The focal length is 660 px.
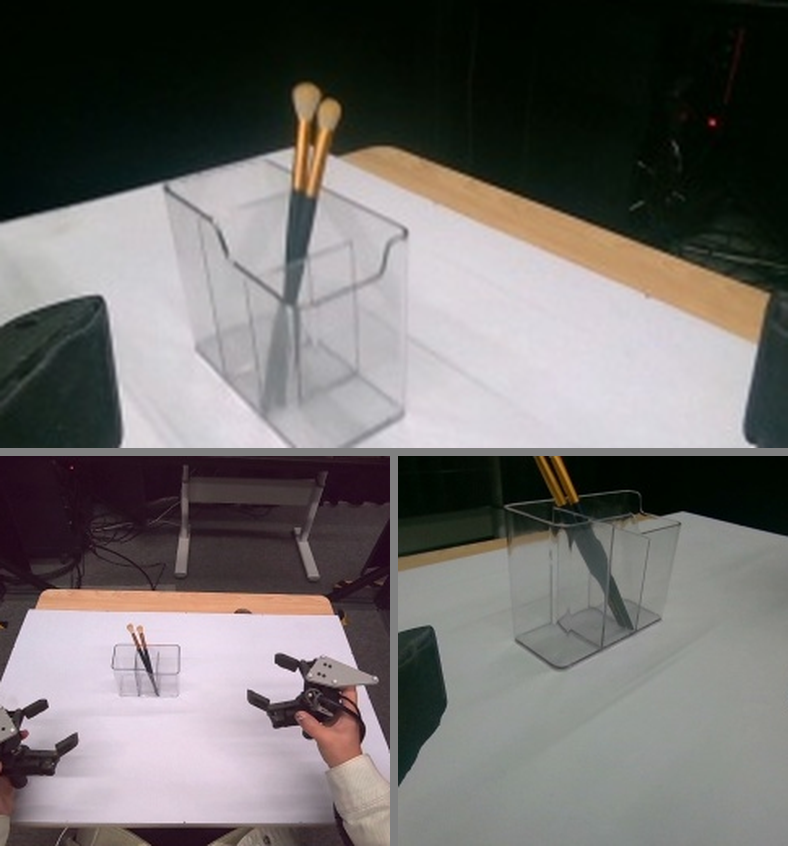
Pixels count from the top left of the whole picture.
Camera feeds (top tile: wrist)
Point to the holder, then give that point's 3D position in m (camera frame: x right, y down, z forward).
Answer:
(293,312), at (-0.040, 0.035, 0.260)

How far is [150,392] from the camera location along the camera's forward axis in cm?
34.3

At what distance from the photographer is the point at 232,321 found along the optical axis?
31.2cm

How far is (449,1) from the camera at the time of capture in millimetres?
1486

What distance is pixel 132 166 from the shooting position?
125.6 cm

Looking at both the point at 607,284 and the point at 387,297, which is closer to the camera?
the point at 387,297

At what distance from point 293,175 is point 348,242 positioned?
4.7cm

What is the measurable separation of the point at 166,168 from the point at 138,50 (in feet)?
0.752

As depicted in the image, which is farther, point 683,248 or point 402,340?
point 683,248

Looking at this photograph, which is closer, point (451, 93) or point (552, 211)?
point (552, 211)

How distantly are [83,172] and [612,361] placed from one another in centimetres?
109.7

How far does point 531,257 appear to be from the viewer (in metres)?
0.480

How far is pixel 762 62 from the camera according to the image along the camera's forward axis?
189.6 centimetres

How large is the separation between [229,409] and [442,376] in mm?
114

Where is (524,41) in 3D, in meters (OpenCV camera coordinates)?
(0.294, -0.409, 1.535)

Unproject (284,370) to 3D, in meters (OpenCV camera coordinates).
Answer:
(-0.048, 0.063, 0.281)

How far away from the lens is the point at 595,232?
0.557 m

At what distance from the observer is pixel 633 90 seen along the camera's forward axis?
1579 millimetres
